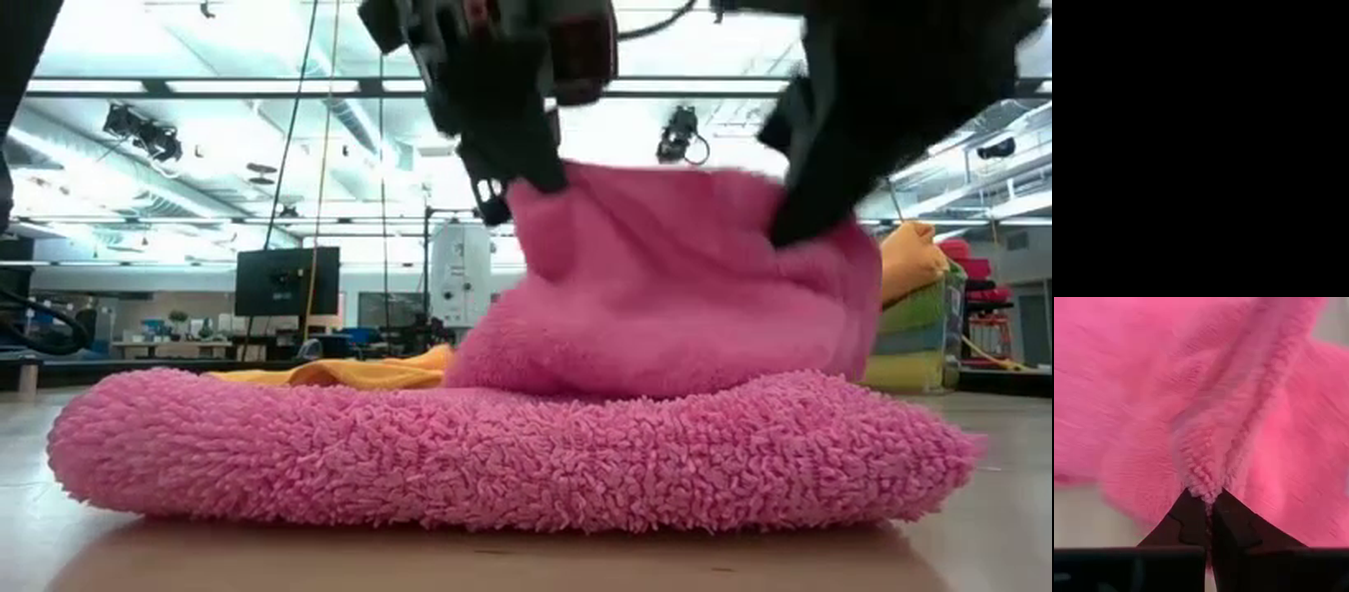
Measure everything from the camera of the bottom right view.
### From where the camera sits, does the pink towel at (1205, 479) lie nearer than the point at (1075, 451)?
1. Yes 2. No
1

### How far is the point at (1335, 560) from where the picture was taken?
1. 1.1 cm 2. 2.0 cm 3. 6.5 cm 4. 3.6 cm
4

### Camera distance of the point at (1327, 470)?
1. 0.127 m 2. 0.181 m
2

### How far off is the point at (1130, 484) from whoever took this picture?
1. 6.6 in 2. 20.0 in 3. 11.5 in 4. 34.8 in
1

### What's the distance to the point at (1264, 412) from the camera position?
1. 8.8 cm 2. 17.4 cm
2

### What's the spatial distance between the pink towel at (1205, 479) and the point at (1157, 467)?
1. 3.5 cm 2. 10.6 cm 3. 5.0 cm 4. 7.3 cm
4

